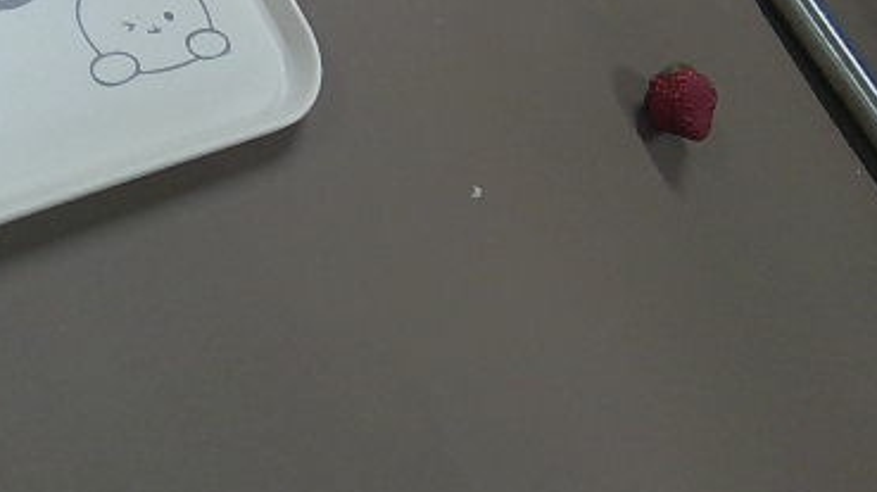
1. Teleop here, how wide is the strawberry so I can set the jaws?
1.2 inches
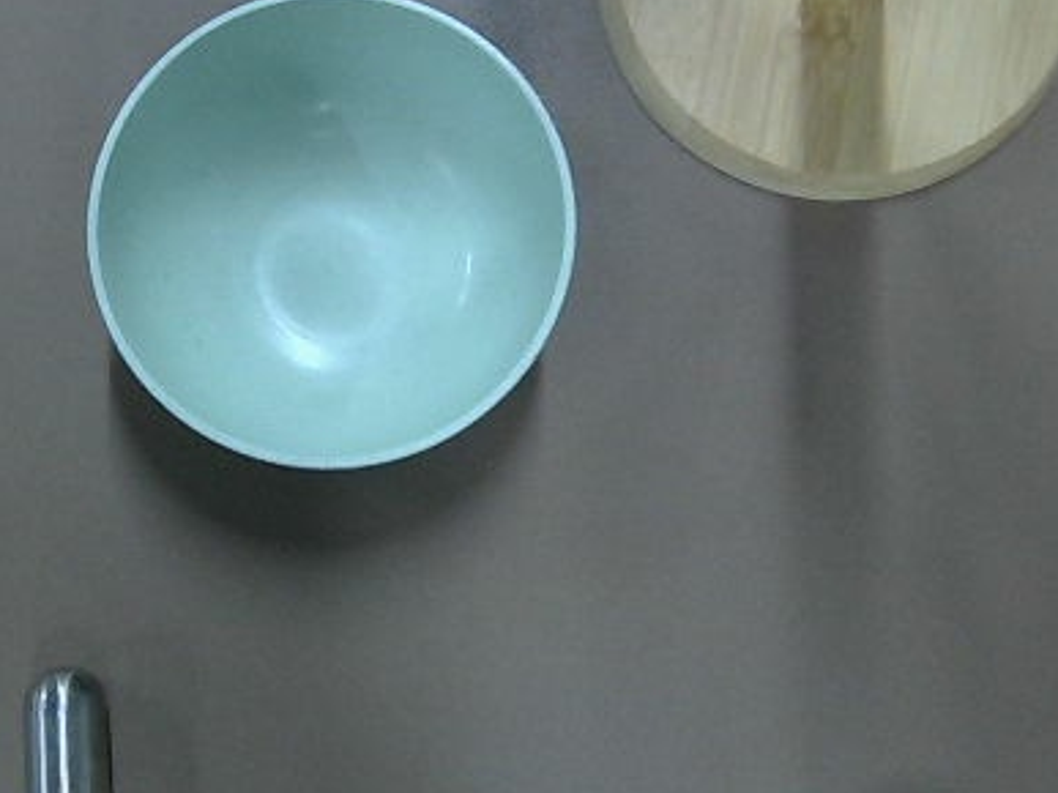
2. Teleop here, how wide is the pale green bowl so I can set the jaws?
5.3 inches
